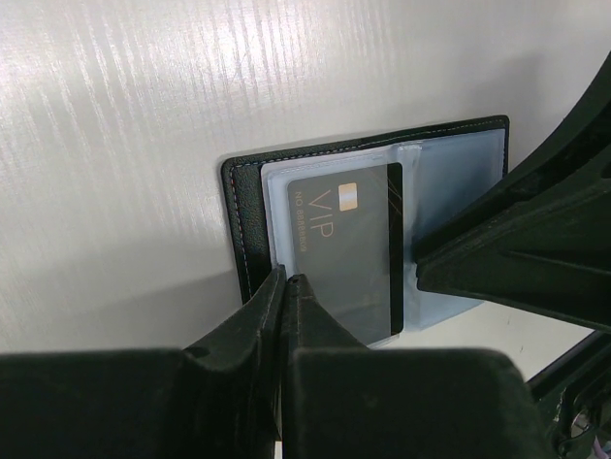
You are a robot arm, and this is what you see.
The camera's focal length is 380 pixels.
Given the spot at 158,306 and the spot at 33,273, the farther one from the lens is the spot at 158,306.
Seen from the camera, the spot at 301,247 lies at a depth of 15.1 centimeters.
The spot at 494,173 lies at roughly 19.9 centimeters from the camera.
Between the spot at 530,253 and the spot at 57,299, the greater distance from the camera belongs to the spot at 530,253.
Along the camera's viewing axis, the spot at 23,12 is 10.3 centimeters out.
In the real scene, the spot at 23,12 and the spot at 158,306 are separated by 9.6 centimeters, point to point.
